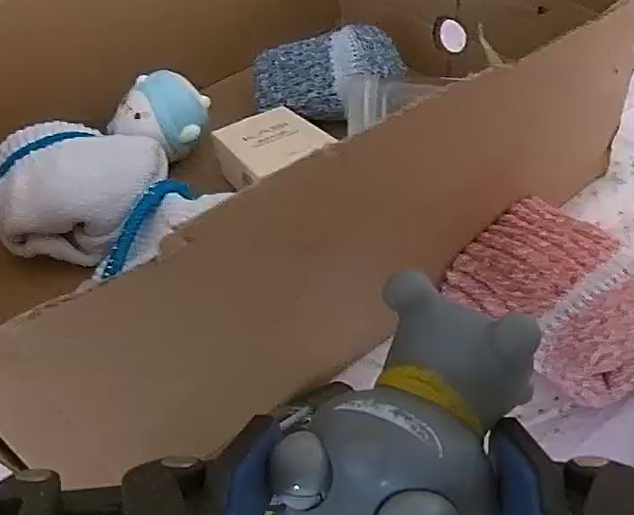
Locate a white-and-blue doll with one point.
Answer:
(89, 182)

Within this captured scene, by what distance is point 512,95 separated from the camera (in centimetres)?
20.5

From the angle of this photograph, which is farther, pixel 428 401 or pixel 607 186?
pixel 607 186

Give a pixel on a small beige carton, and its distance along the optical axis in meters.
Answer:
(269, 146), 0.292 meters

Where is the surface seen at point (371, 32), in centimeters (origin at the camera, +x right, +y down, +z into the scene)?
(2.7, -11.8, 33.7)

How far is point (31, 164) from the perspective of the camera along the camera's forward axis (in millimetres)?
280

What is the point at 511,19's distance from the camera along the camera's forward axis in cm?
31.3

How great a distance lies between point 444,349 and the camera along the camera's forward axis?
14.3 cm

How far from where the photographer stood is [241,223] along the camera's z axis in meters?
0.16

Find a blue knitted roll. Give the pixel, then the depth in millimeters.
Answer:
(327, 70), 332 millimeters

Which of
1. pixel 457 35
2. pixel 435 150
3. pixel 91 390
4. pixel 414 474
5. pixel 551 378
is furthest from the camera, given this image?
pixel 457 35

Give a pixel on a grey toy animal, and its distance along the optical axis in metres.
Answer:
[421, 450], 0.123 metres

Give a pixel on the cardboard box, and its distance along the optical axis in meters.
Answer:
(251, 298), 0.179 meters

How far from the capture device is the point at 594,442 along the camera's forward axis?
214 millimetres

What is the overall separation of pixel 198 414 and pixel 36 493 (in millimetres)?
110

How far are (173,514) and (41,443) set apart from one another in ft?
0.30

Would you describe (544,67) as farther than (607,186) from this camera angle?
No

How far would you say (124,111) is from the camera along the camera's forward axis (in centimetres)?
31.5

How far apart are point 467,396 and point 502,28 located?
24.3cm

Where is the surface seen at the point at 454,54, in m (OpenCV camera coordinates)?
(0.076, -0.116, 0.362)

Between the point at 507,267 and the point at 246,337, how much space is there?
0.10m

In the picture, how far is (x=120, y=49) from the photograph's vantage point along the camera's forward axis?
1.112ft
